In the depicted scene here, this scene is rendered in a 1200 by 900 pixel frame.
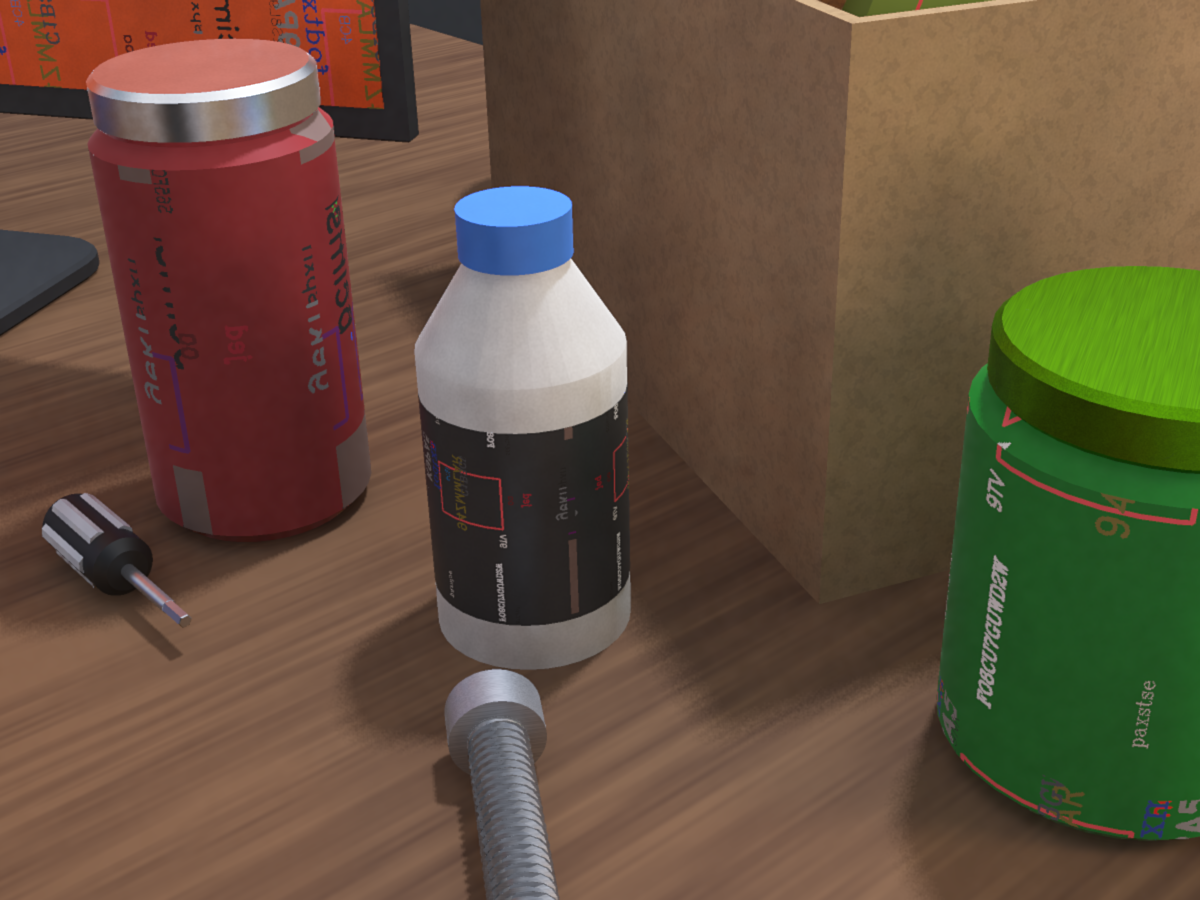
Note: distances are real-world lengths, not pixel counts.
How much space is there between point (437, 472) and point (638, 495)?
0.115m

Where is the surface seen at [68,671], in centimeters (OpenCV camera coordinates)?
(-15.0, 6.3, 42.7)

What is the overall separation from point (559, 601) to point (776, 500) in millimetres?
84

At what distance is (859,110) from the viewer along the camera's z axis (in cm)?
37.6

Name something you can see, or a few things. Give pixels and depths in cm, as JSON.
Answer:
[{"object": "jar", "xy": [232, 283], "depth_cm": 43.6}]

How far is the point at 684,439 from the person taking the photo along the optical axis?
52.0 centimetres

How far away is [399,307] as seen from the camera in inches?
25.49

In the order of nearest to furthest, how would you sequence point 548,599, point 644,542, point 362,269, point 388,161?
1. point 548,599
2. point 644,542
3. point 362,269
4. point 388,161

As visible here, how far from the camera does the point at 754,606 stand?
44.7cm

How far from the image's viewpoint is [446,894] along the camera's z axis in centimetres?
34.9

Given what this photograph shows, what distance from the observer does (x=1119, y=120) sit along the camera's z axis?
1.341ft

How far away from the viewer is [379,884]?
0.352 metres

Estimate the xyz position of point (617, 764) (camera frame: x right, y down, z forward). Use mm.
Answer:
(4, 81, 387)

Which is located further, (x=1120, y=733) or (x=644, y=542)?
(x=644, y=542)

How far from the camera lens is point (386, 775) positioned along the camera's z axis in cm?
38.5

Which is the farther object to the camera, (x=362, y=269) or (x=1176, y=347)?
(x=362, y=269)

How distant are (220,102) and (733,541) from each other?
20.3cm

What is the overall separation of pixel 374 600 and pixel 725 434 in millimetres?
124
